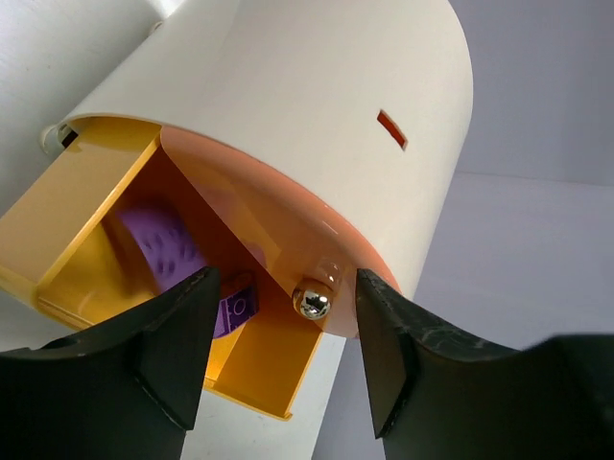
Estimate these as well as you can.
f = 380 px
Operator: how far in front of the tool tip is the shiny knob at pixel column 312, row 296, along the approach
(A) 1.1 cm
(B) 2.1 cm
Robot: B
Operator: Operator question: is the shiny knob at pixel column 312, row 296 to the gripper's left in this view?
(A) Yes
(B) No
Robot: B
